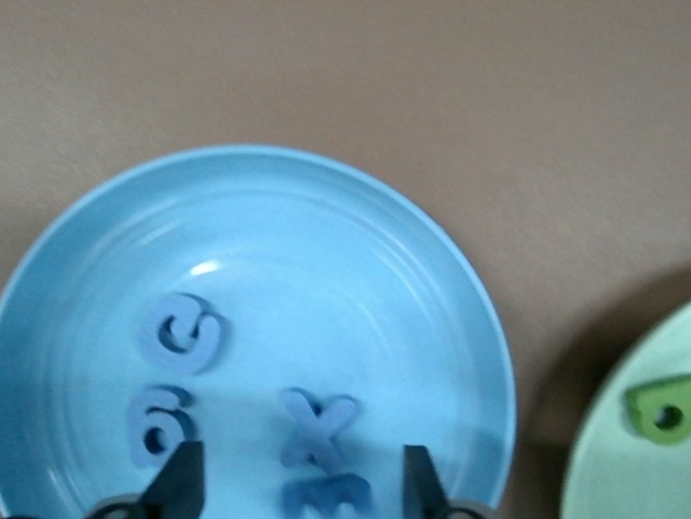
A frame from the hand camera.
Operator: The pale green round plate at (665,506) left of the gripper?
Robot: no
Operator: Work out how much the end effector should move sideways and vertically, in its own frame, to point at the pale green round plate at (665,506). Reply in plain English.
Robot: The sideways and vertical offset from the gripper's axis to the pale green round plate at (665,506) is 5.7 in right and 1.1 in down.
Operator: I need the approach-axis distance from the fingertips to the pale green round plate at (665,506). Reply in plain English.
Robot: The gripper's remaining advance to be level with the pale green round plate at (665,506) is 1.4 in.
